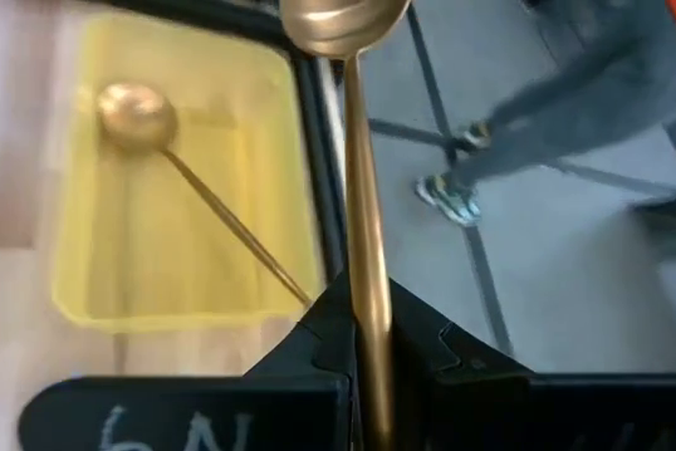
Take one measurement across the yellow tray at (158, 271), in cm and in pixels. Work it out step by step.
Real span ≈ 19.2 cm
Opposite edges: (183, 327), (215, 33)
Span in pixels = sqrt((215 - 183)^2 + (327 - 33)^2) = 296 px
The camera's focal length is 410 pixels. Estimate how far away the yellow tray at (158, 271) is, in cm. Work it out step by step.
Depth = focal length * real span / span in pixels = 410 * 19.2 / 296 = 26.6 cm
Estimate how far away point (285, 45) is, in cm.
37.0
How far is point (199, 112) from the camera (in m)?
0.315
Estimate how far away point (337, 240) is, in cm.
31.5
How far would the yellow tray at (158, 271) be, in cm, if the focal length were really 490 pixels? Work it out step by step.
Depth = focal length * real span / span in pixels = 490 * 19.2 / 296 = 31.8 cm
